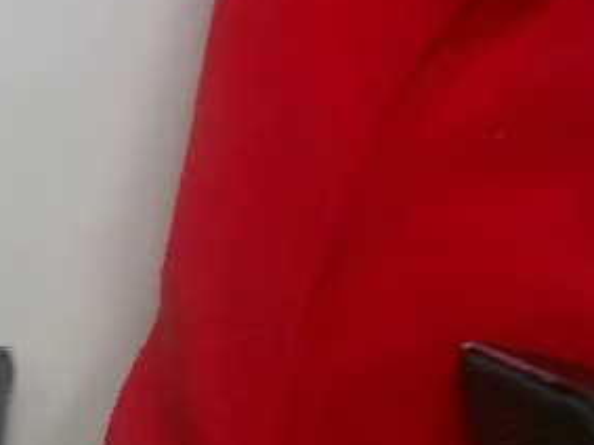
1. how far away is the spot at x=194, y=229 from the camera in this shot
9.7 centimetres
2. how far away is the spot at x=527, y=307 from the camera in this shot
10.4 centimetres
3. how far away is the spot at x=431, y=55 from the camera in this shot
11.8 centimetres
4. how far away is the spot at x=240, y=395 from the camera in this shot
8.9 centimetres
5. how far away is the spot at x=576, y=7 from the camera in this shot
12.5 centimetres
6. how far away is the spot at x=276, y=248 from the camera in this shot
9.8 centimetres
